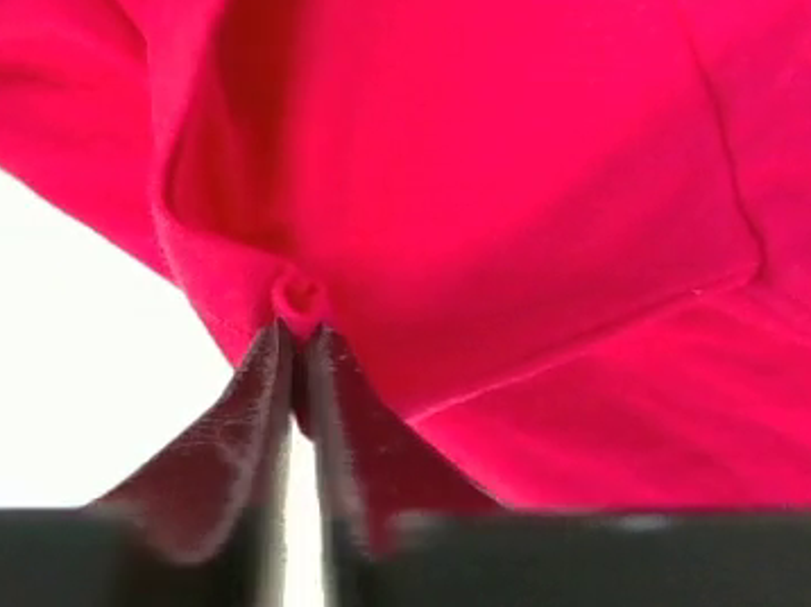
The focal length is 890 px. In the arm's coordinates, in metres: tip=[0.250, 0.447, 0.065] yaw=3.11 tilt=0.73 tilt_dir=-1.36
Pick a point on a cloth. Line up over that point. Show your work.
Cloth: pixel (565, 39)
Going straight down, the gripper lands at: (329, 311)
Gap right in the picture ≈ 0.044 m
Gap up in the picture ≈ 0.052 m
Picture right, in the arm's axes = (cos(yaw), sin(yaw)) = (cos(3.11), sin(3.11)) = (-1.000, 0.032)
Picture up, in the arm's axes = (-sin(yaw), cos(yaw)) = (-0.032, -1.000)
Move = gap right × picture right + gap up × picture up = 0.044 × (-1.000, 0.032) + 0.052 × (-0.032, -1.000) = (-0.046, -0.051) m
Goal = tip + move = (0.250, 0.447) + (-0.046, -0.051) = (0.204, 0.396) m
Distance to move = √((-0.046)² + (-0.051)²) = 0.069 m
Lined up already (within 0.02 m)? 0.069 ≥ 0.02, so no
